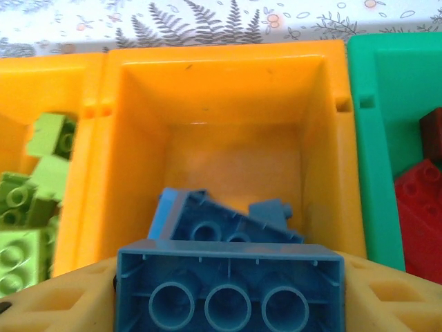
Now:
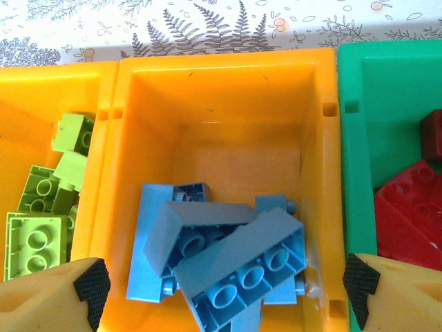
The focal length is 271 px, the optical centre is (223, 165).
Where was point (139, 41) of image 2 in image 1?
[124, 37]
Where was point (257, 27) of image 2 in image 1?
[250, 23]
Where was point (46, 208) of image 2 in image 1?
[19, 221]
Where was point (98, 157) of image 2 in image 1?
[84, 159]
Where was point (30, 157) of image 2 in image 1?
[0, 163]
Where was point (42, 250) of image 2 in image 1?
[15, 269]
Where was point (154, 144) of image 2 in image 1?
[145, 146]
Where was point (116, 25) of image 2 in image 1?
[97, 20]
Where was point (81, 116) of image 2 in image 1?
[61, 116]
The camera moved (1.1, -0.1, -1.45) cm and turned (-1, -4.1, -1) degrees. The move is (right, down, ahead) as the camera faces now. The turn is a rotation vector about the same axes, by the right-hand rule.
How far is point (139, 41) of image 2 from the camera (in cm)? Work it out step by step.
Same point in image 1: (124, 37)
Lens distortion: small
Without the rotation = (124, 37) rotated by (1, 4.1, 1) degrees = (147, 33)
Parallax in x = 147 - 139 = 8 px, too small to triangulate
Depth: about 25.4 cm
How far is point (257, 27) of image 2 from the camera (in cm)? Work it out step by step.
Same point in image 1: (250, 23)
Lens distortion: small
Without the rotation = (250, 23) rotated by (1, 4.1, 1) degrees = (273, 16)
Parallax in x = 273 - 257 = 16 px
Pixels from centre = 273 - 223 = 50 px
Depth = (focal length * move right - pixels from centre * move ahead) / parallax = (271 * 1.1 - 50 * (-1.45)) / 16 = (298.1 - (-72.5)) / 16 = 370.6 / 16 = 23.2 cm
